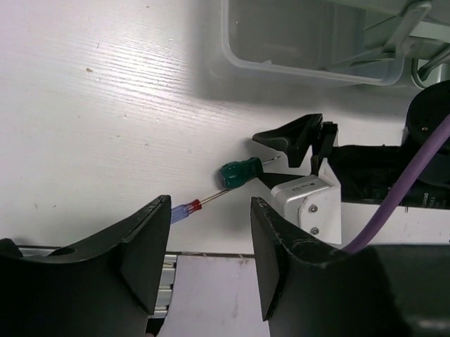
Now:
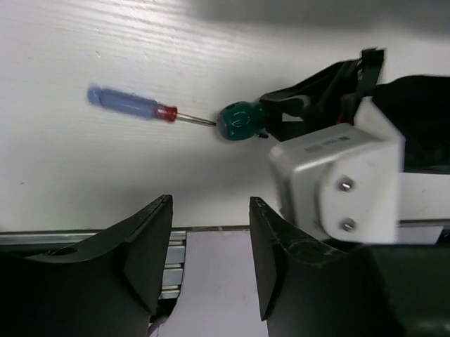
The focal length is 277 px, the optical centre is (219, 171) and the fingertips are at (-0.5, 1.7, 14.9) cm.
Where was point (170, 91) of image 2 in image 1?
[173, 145]
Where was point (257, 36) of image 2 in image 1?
[236, 110]
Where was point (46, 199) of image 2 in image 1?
[69, 221]
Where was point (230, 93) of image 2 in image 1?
[216, 148]
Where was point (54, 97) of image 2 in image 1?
[90, 143]
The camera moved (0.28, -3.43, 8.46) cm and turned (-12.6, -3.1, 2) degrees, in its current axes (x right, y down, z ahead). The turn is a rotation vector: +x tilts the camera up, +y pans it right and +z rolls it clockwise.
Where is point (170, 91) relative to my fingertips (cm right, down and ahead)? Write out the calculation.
Match in image 1: (173, 145)
Lens distortion: small
Without the rotation = (173, 145) rotated by (12.6, 3.1, -2) degrees = (185, 83)
Parallax in x = 185 - 170 = 15 px
Pixels from centre = 185 - 219 = -34 px
Depth = (focal length * move right - pixels from centre * move ahead) / parallax = (277 * 0.28 - (-34) * 8.46) / 15 = (77.56 - (-287.64)) / 15 = 365.2 / 15 = 24.3 cm
Right of the camera = (x - centre x) * depth / focal length = (170 - 219) * 24.3 / 277 = -4.3 cm
Down from the camera = (y - centre y) * depth / focal length = (91 - 171) * 24.3 / 277 = -7.0 cm
From the fingertips = (right, down, depth) - fingertips = (-4.3, -7.0, 24.3) - (-0.5, 1.7, 14.9) = (-3.8, -8.7, 9.4) cm
Between the fingers? no
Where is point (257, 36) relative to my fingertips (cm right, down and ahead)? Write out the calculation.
Match in image 1: (236, 110)
Lens distortion: small
Without the rotation = (236, 110) rotated by (12.6, 3.1, -2) degrees = (250, 40)
Parallax in x = 250 - 257 = -7 px, too small to triangulate
Depth by eye ~ 25.5 cm
Right of the camera ~ 3.5 cm
Down from the camera ~ -12.6 cm
From the fingertips = (right, down, depth) - fingertips = (3.5, -12.6, 25.5) - (-0.5, 1.7, 14.9) = (4.0, -14.3, 10.6) cm
Between the fingers? no
